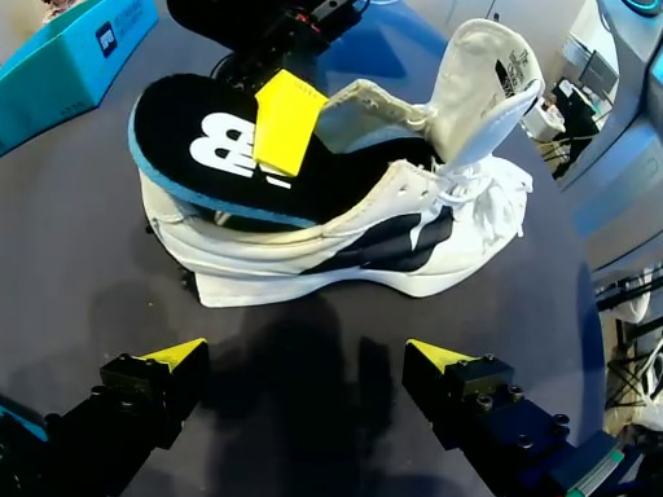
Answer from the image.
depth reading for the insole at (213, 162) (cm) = 8
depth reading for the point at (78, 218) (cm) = 18
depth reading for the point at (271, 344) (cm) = 18
